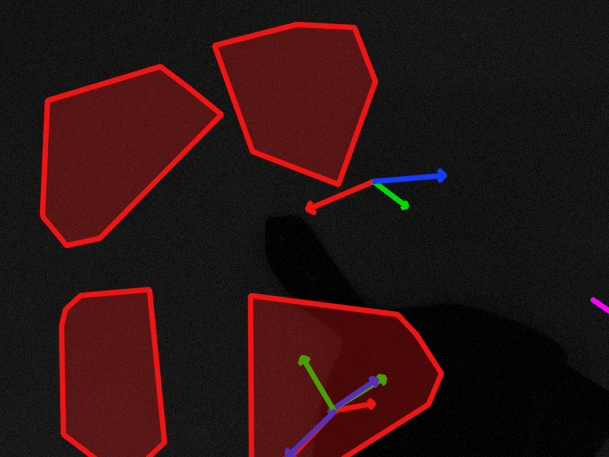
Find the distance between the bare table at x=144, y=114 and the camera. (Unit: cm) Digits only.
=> 18.3
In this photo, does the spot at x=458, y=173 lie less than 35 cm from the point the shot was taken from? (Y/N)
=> Y.
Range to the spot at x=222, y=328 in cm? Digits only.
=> 18.1
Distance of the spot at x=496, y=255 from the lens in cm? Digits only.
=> 18.9
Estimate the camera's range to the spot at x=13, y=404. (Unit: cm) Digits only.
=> 17.4
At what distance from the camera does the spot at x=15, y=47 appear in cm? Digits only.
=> 18.1
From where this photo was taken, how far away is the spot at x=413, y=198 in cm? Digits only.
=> 19.0
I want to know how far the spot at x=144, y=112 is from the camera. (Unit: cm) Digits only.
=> 18.3
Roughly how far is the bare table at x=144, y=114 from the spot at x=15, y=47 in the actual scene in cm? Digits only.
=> 4.4
